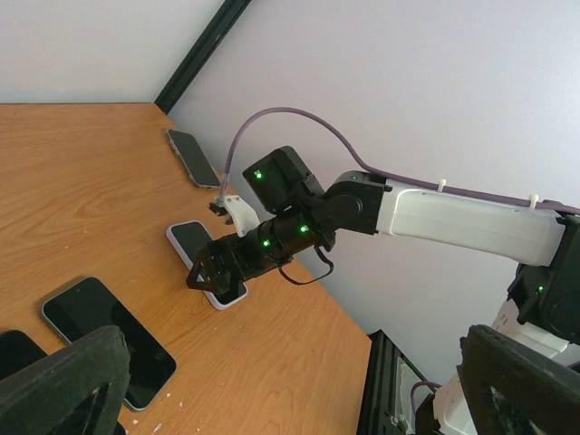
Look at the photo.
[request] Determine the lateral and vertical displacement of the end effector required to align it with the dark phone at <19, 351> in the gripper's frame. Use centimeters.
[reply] Left 24.0 centimeters, down 16.4 centimeters.
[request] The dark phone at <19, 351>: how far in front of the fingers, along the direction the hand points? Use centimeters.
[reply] 15.8 centimeters.
